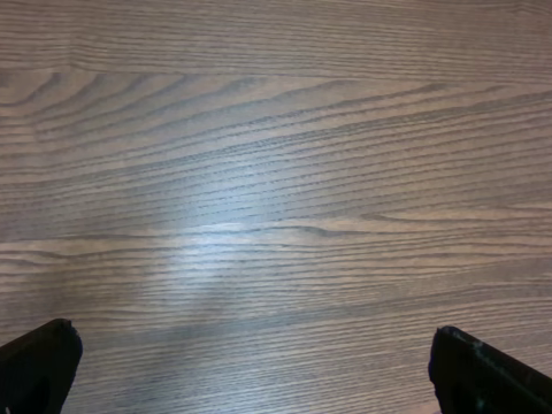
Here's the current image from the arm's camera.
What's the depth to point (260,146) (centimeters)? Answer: 30.2 cm
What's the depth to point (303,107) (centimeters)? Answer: 31.7 cm
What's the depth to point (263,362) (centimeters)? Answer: 28.4 cm
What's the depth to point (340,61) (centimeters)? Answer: 33.3 cm
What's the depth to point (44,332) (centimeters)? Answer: 8.0 cm
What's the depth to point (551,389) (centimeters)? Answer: 6.5 cm
